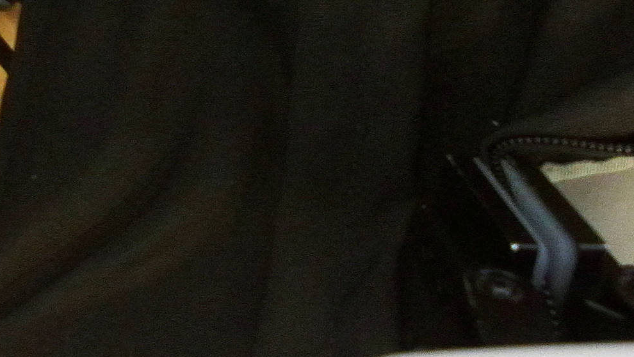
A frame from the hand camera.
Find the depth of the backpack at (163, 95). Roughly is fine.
Approximately 0.22 metres.
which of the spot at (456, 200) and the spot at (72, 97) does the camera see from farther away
The spot at (72, 97).
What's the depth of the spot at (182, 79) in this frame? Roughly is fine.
Approximately 0.22 metres.
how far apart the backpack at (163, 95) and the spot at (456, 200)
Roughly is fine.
Approximately 0.11 metres.
